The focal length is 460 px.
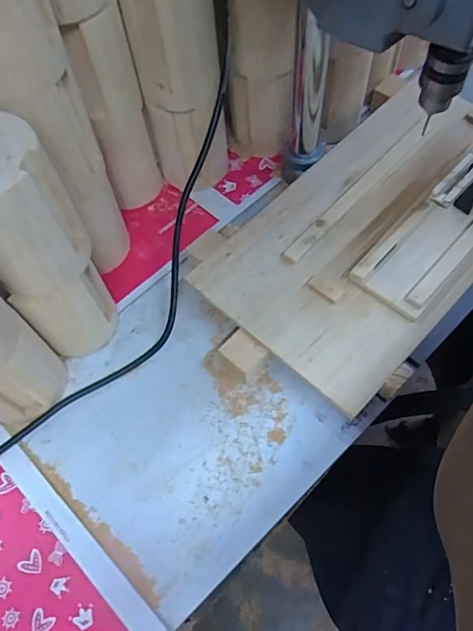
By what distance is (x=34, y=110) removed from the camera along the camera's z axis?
1.137 ft

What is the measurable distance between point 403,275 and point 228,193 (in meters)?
0.226

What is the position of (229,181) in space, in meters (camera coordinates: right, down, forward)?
(-0.006, -0.151, 0.559)

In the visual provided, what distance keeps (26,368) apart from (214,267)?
193 mm

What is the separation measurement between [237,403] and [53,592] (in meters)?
0.215

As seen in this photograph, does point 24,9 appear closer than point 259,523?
Yes

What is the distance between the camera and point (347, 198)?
1.635ft

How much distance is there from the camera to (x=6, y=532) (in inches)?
14.88

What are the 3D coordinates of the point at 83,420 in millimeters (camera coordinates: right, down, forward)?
(-141, 99, 427)

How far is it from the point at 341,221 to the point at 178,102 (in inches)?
7.55

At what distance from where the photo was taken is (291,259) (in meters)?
0.460

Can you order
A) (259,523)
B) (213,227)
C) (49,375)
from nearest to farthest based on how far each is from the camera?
(259,523) < (49,375) < (213,227)

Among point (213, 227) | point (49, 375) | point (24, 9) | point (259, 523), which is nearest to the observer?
point (24, 9)

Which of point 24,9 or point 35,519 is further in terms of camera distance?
point 35,519

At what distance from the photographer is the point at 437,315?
423 millimetres

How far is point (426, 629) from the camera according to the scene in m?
0.416

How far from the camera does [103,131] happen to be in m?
0.464

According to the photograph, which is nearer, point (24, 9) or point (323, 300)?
point (24, 9)

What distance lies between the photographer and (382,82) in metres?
0.581

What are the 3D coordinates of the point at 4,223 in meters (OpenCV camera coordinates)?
(-0.147, -0.056, 0.314)

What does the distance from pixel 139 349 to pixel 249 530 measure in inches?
7.98

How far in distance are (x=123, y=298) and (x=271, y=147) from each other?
0.250m

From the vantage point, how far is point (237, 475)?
0.391 m
